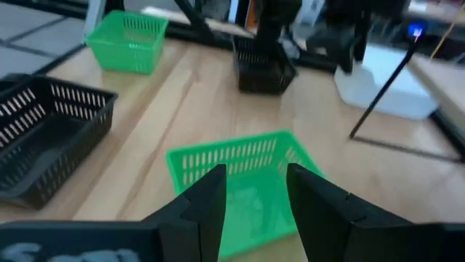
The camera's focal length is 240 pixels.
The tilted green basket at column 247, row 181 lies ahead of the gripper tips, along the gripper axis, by 16 cm.
